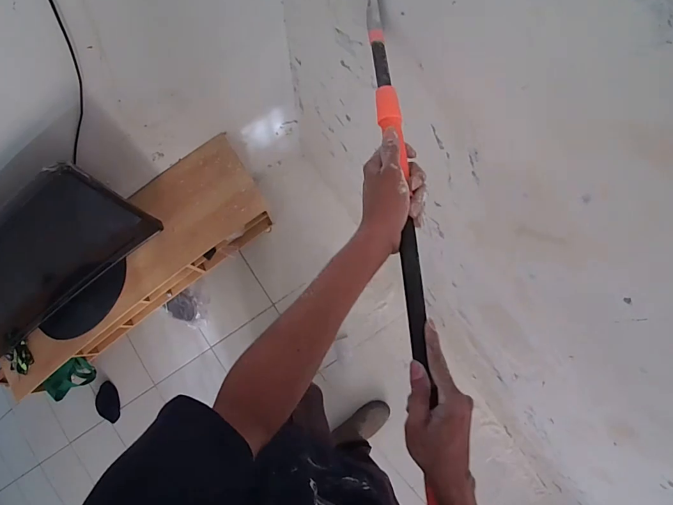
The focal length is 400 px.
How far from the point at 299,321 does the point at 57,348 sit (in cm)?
117.1

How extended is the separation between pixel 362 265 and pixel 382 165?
0.113 metres

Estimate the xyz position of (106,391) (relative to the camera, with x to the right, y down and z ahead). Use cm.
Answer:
(-95.6, 57.0, 134.4)

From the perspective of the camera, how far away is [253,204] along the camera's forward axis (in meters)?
1.157

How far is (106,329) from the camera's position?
113.8 cm

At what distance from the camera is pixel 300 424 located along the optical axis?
26.09 inches

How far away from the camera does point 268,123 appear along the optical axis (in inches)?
50.48

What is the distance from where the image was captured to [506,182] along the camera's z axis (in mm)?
492

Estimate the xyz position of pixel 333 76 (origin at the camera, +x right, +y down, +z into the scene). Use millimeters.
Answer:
(-12, -391, 818)

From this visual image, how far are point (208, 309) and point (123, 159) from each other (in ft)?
2.117

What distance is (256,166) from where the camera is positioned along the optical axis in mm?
1486

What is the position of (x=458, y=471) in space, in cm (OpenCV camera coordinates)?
(11.6, 22.2, 33.8)

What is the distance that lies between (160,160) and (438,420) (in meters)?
1.054

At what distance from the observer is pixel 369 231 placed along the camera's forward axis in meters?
0.417

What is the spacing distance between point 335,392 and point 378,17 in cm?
119.7

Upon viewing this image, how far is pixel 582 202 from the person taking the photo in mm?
372

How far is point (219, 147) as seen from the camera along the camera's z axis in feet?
3.813
